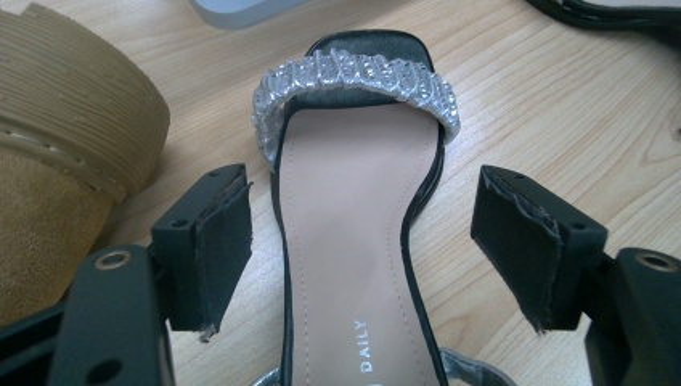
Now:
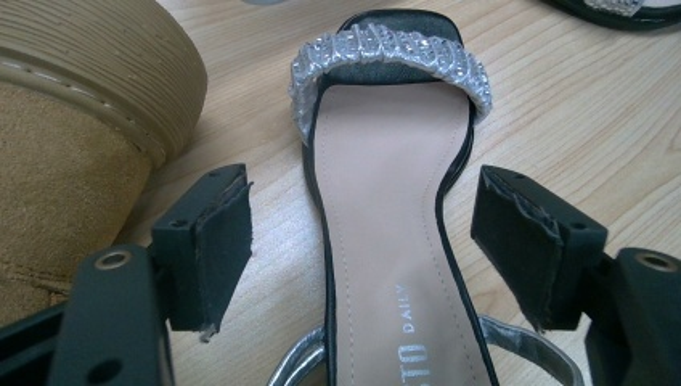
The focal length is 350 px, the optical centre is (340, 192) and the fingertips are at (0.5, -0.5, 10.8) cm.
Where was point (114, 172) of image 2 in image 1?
[64, 215]
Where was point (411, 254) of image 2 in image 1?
[373, 286]
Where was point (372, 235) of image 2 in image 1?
[334, 266]
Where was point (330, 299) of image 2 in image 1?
[287, 338]
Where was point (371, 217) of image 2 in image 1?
[335, 248]
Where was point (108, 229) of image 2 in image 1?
[60, 272]
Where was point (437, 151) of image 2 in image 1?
[405, 174]
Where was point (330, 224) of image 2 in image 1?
[291, 257]
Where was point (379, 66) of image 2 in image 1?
[343, 91]
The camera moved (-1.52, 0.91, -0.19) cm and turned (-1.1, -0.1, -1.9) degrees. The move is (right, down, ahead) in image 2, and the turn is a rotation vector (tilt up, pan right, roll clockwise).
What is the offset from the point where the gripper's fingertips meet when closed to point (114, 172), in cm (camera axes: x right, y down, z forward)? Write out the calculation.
In image 1: (64, 215)
Lens distortion: small
Without the rotation = (64, 215) rotated by (1.1, 0.1, 1.9) degrees = (65, 199)
Parallax in x = 65 − 114 = -49 px
Pixels from centre = 65 − 340 = -275 px
Depth = (focal length × move right − pixels from centre × move ahead) / parallax = (350 × (-1.52) − (-275) × (-0.19)) / (-49) = (-532 − 52.25) / (-49) = -584.25 / (-49) = 11.9 cm
Right of the camera = (x − centre x) × depth / focal length = (114 − 340) × 11.9 / 350 = -7.7 cm
Down from the camera = (y − centre y) × depth / focal length = (172 − 192) × 11.9 / 350 = -0.7 cm
Offset = (right, down, depth) − fingertips = (-7.7, -0.7, 11.9) − (0.5, -0.5, 10.8) = (-8.2, -0.2, 1.1) cm
Would the fingertips close on that exact spot? no
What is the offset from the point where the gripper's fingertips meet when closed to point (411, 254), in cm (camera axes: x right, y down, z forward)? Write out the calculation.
In image 1: (373, 286)
Lens distortion: small
Without the rotation = (373, 286) rotated by (1.1, 0.1, 1.9) degrees = (370, 280)
Parallax in x = 370 − 411 = -41 px
Pixels from centre = 370 − 340 = 30 px
Depth = (focal length × move right − pixels from centre × move ahead) / parallax = (350 × (-1.52) − 30 × (-0.19)) / (-41) = (-532 − (-5.7)) / (-41) = -526.3 / (-41) = 12.8 cm
Right of the camera = (x − centre x) × depth / focal length = (411 − 340) × 12.8 / 350 = 2.6 cm
Down from the camera = (y − centre y) × depth / focal length = (254 − 192) × 12.8 / 350 = 2.3 cm
Offset = (right, down, depth) − fingertips = (2.6, 2.3, 12.8) − (0.5, -0.5, 10.8) = (2.1, 2.8, 2.0) cm
Would the fingertips close on that exact spot? no
